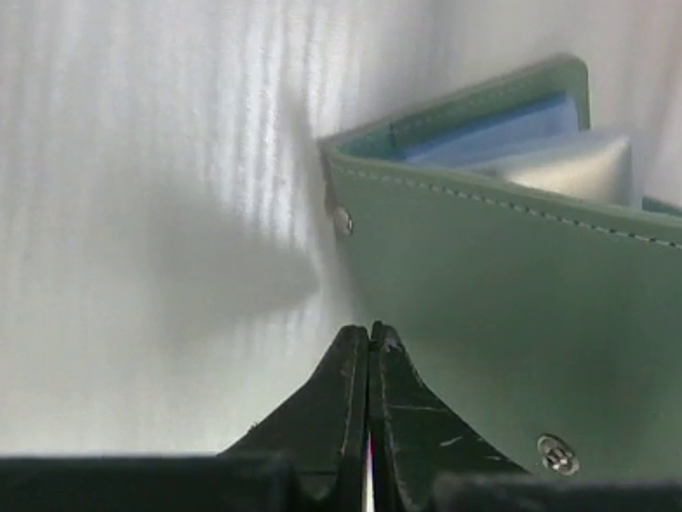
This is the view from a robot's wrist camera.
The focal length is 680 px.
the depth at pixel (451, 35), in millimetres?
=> The camera is 154 millimetres from pixel (451, 35).
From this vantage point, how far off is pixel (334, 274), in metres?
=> Estimated at 0.161 metres.
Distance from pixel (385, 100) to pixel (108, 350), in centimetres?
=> ~8.0 centimetres
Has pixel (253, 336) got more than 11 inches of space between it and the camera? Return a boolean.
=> False
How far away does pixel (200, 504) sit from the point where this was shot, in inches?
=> Pixel (200, 504) sits about 1.3 inches away.
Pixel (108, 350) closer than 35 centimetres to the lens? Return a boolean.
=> True
